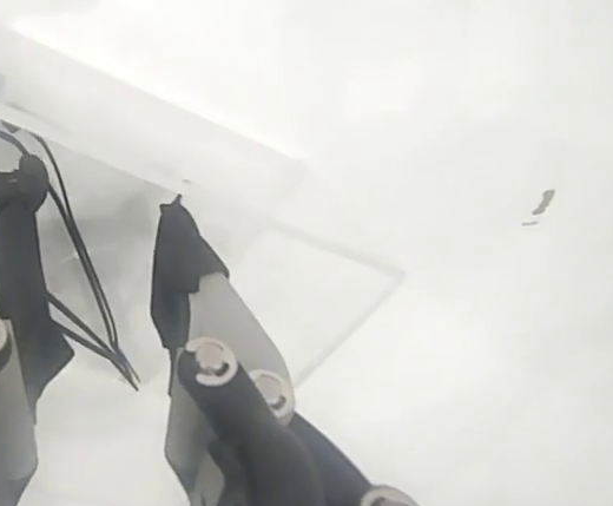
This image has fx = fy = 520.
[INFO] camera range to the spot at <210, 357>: 9.0 centimeters
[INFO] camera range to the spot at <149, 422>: 18.4 centimeters
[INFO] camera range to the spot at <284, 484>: 7.6 centimeters
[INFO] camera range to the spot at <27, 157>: 10.9 centimeters
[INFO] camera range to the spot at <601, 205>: 19.3 centimeters
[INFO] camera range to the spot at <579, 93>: 16.4 centimeters
